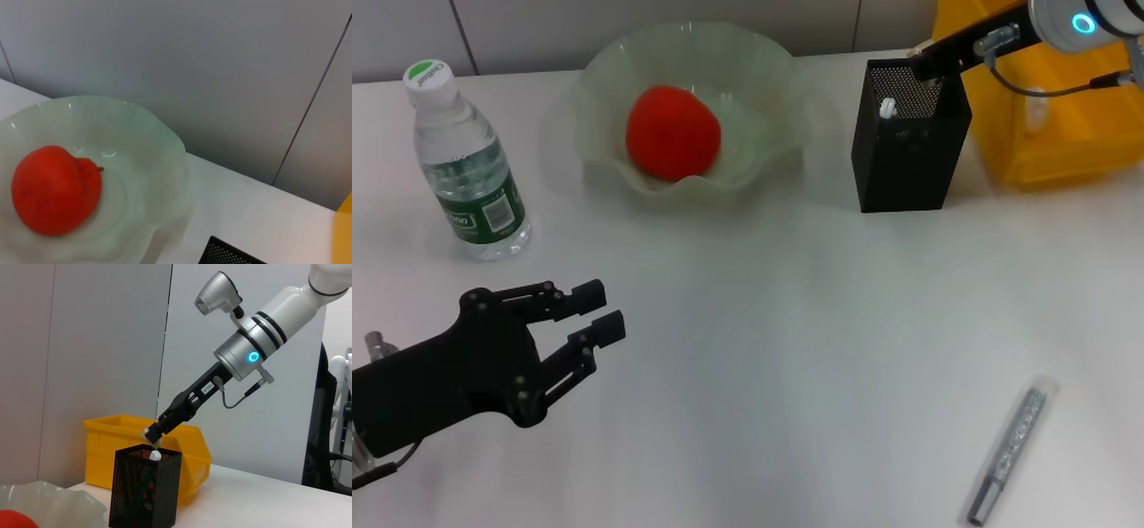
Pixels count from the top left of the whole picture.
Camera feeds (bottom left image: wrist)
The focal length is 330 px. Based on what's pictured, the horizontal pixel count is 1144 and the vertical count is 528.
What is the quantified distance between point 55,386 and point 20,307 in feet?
0.469

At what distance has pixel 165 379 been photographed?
3.047 ft

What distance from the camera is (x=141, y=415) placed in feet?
2.848

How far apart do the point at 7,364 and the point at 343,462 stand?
2339 mm

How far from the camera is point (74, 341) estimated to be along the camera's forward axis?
2.041 feet

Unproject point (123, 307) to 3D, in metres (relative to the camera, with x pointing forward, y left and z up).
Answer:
(0.741, 0.108, 0.197)

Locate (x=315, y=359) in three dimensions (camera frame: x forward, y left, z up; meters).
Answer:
(0.816, -0.344, 0.091)

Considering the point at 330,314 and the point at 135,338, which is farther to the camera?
the point at 330,314

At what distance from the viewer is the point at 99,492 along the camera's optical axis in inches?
23.44

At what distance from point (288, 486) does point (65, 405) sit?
508 mm

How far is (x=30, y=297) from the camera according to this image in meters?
0.525

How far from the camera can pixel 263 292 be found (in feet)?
2.752

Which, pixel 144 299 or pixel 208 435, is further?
pixel 208 435

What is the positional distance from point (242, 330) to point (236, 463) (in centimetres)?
48.0

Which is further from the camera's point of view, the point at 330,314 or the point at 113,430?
the point at 330,314

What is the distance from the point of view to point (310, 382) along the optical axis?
82.2cm

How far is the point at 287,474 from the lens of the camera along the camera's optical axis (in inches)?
33.54
